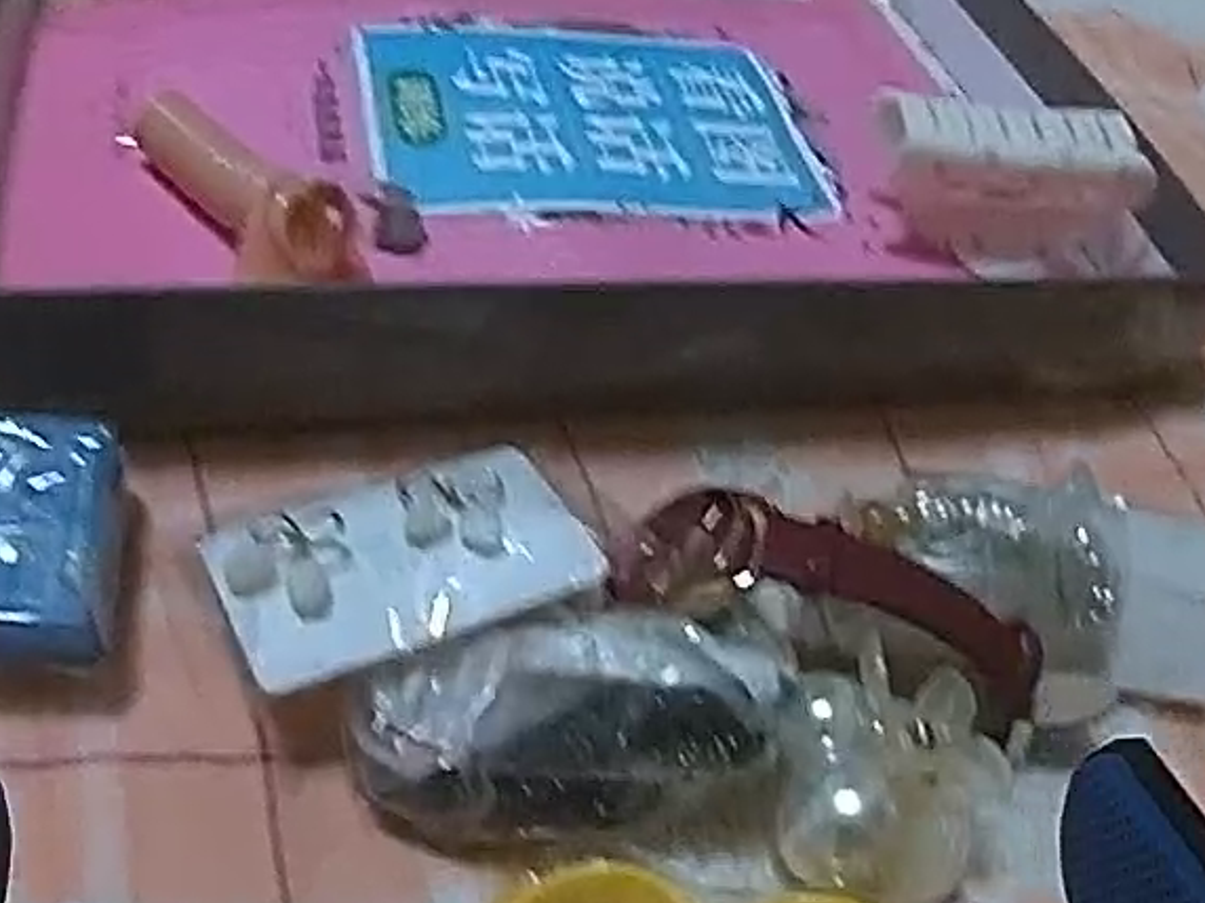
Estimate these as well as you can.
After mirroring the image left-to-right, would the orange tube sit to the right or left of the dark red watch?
right
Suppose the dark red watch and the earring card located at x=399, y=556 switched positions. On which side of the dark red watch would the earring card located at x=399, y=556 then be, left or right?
right
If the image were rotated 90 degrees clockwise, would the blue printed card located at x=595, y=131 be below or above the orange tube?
below
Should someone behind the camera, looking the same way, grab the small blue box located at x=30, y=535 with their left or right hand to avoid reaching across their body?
left
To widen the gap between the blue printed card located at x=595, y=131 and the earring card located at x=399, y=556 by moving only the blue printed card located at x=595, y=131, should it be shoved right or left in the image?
right
